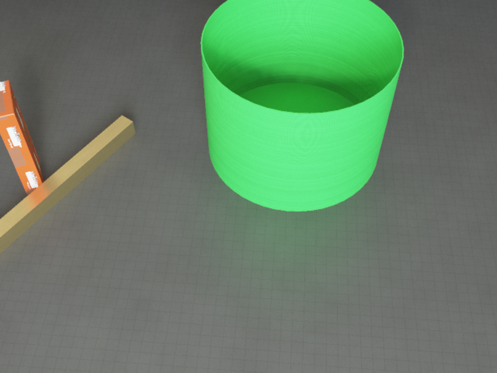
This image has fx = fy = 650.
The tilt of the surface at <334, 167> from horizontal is 90°.
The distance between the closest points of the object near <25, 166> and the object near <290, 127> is 187 mm.
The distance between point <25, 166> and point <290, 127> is 287 mm.
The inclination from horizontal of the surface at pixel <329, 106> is 0°.
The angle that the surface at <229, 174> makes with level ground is 90°.
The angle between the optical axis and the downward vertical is 38°.
